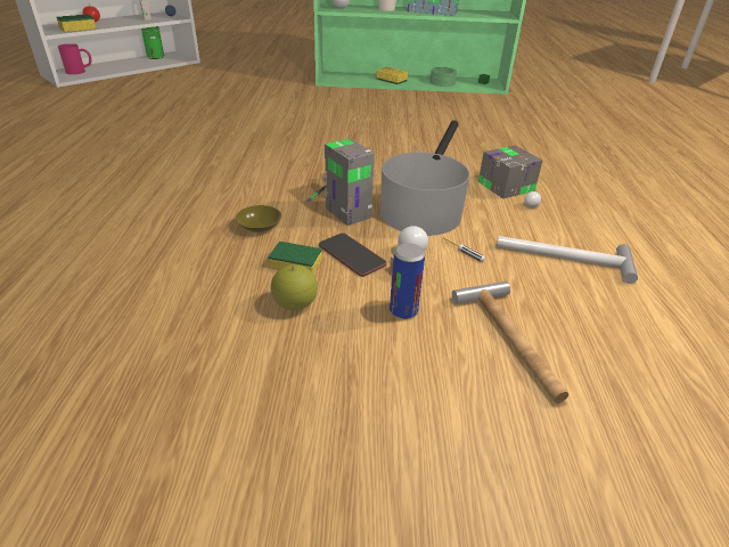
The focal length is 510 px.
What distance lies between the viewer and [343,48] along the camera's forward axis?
209.0 centimetres

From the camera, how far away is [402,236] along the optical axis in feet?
3.45

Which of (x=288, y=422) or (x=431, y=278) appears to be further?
(x=431, y=278)

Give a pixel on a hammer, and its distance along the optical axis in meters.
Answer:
(512, 333), 0.868 meters

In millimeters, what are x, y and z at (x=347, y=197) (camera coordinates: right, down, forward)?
(-37, -168, 1130)

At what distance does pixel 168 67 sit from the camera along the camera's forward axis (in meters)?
2.15

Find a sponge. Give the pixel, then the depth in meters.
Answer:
(295, 255), 1.022 meters

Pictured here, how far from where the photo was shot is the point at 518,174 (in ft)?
4.21

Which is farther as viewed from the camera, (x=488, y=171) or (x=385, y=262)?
(x=488, y=171)

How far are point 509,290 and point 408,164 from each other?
442 millimetres

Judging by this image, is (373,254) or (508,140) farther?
(508,140)

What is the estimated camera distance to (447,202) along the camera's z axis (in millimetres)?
1109

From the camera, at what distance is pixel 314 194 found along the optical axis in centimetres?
127.6

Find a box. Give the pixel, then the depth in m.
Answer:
(509,171), 1.261 m

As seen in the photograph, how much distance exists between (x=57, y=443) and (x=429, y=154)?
0.95 metres

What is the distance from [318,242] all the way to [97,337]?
46.8 centimetres

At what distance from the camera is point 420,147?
1.56 metres

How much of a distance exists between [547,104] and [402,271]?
1396mm

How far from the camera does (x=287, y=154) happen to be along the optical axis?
148.3 cm

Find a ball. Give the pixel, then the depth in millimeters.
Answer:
[414,237], 1040 millimeters

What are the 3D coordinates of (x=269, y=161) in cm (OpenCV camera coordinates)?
(-26.9, -31.7, 144.1)
